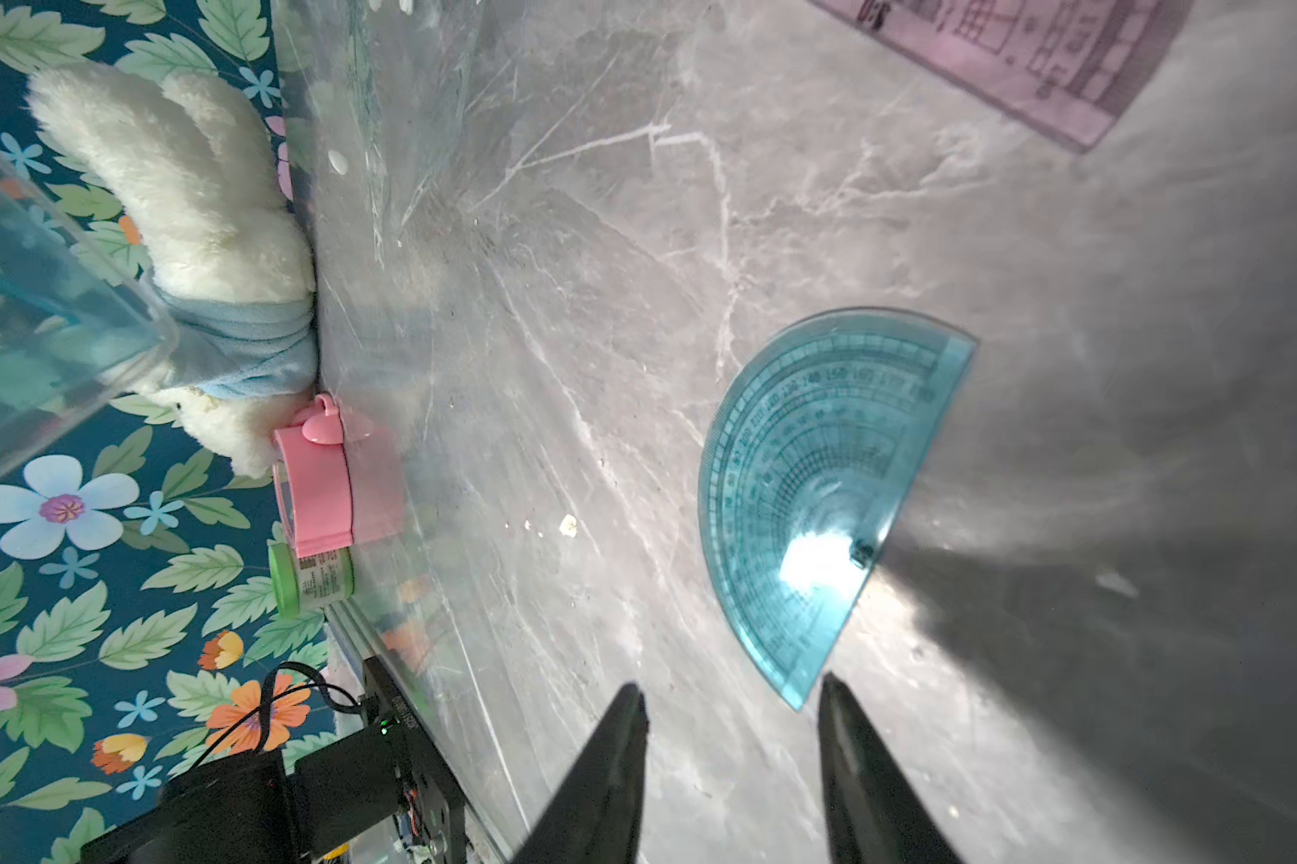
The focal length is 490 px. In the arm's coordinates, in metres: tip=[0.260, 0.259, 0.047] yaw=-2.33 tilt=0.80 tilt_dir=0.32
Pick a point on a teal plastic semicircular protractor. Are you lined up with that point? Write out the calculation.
Teal plastic semicircular protractor: pixel (822, 456)
Spot straight below the gripper: (825, 631)
Offset right in the picture ≈ -0.002 m
Offset up in the picture ≈ 0.041 m
Picture right, in the arm's axes = (cos(yaw), sin(yaw)) = (cos(-2.33), sin(-2.33)) = (-0.688, -0.725)
Picture up, in the arm's axes = (-sin(yaw), cos(yaw)) = (0.725, -0.688)
Move = offset right * picture right + offset up * picture up = -0.002 * (-0.688, -0.725) + 0.041 * (0.725, -0.688) = (0.031, -0.027) m
Target = tip + move = (0.260, 0.259) + (0.031, -0.027) = (0.291, 0.232) m
Length of the move = sqrt(0.031^2 + (-0.027)^2) = 0.041 m
Lined up (within 0.02 m)? 0.041 >= 0.02, so no
